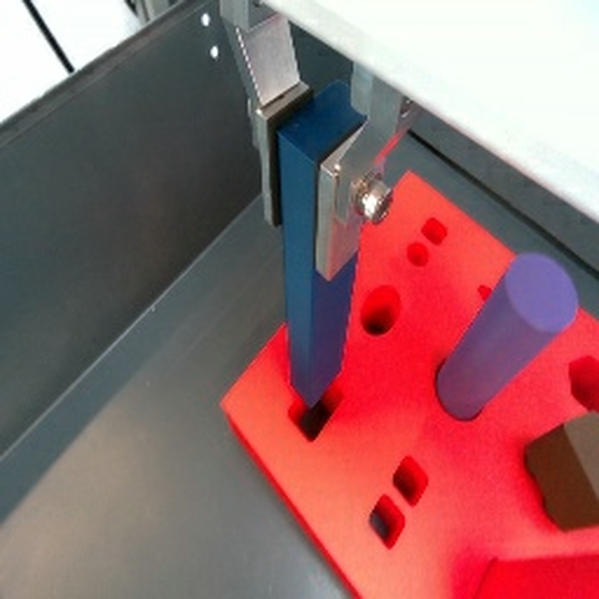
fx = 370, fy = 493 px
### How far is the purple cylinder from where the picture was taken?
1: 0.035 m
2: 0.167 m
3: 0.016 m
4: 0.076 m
2: 0.167 m

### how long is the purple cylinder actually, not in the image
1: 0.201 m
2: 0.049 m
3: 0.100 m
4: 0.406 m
3: 0.100 m

